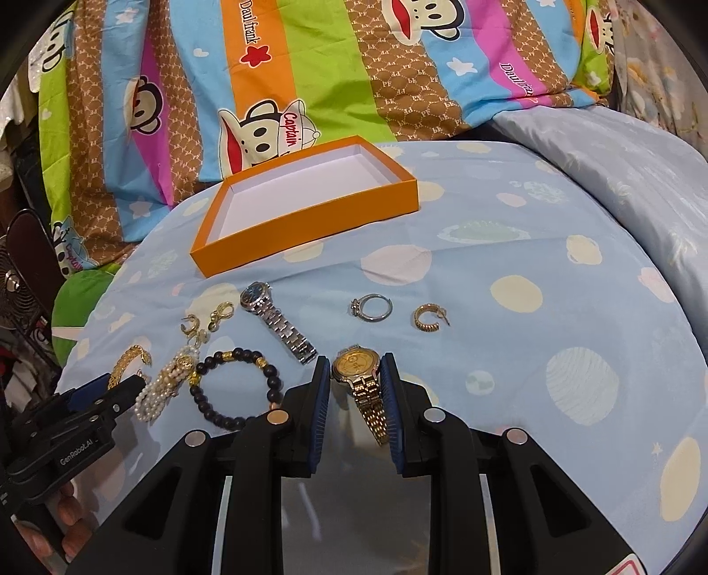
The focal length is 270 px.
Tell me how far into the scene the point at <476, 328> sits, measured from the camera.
5.6 inches
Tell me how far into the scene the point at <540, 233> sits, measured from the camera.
7.2 inches
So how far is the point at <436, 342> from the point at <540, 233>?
5.5 inches
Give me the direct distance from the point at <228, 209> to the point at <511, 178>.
14.0 inches
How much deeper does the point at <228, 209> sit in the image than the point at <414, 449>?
10.5 inches
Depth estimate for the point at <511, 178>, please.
9.9 inches
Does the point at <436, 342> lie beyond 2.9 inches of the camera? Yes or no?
Yes
